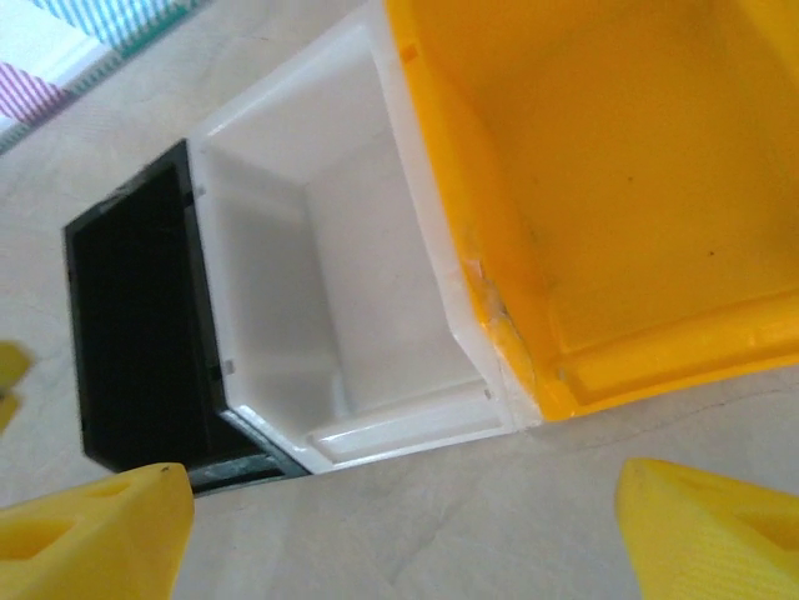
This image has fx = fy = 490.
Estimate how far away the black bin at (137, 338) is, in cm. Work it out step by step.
Real size ≈ 18.1 cm
Edges: (100, 201), (207, 492)
Size in the image = √((207 − 100)² + (492 − 201)²) = 310 px
Distance = focal length × real size / size in the image = 490 × 18.1 / 310 = 28.6 cm
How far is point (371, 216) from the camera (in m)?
0.28
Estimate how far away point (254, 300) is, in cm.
24.0
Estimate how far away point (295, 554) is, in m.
0.29
